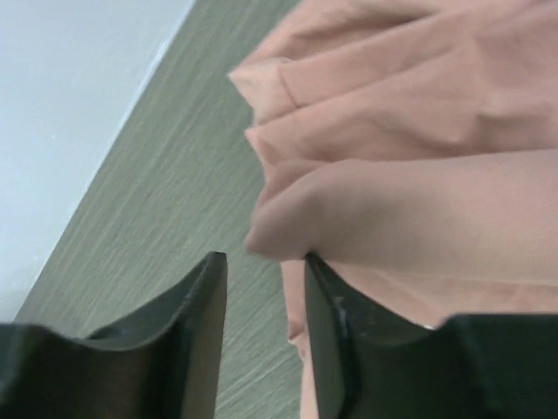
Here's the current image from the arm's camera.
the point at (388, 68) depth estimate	16 cm
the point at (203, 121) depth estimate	25 cm
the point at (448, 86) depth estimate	16 cm
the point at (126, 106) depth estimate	28 cm
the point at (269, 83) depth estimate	18 cm
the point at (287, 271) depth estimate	22 cm
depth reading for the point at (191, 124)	26 cm
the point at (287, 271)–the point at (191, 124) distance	12 cm
